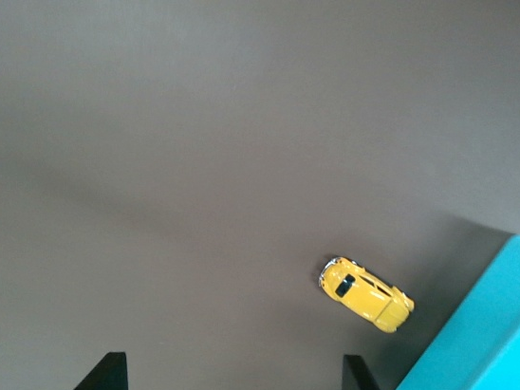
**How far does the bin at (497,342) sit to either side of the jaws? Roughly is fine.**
Approximately 22 centimetres to the right.

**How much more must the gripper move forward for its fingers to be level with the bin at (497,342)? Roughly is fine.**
That'd be 14 centimetres.

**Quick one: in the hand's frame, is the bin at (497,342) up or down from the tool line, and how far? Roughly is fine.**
Move the gripper 6 centimetres down.

